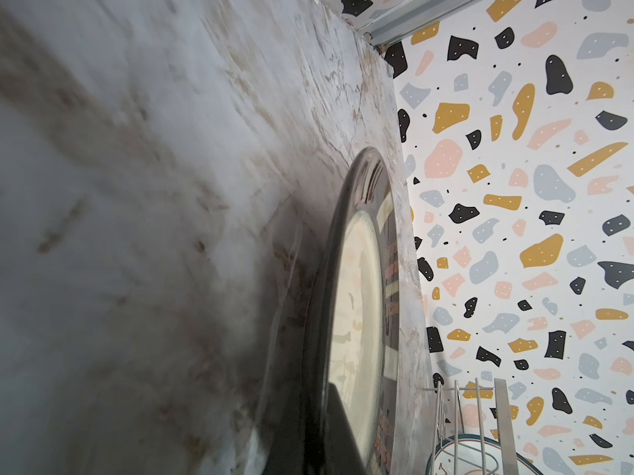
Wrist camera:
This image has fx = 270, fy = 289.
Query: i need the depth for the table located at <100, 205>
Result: 8 cm
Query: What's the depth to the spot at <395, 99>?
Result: 42 cm
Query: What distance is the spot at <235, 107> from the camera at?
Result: 13 cm
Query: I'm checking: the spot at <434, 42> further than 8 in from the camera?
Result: Yes
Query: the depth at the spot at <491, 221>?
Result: 45 cm
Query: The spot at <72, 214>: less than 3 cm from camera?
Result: No
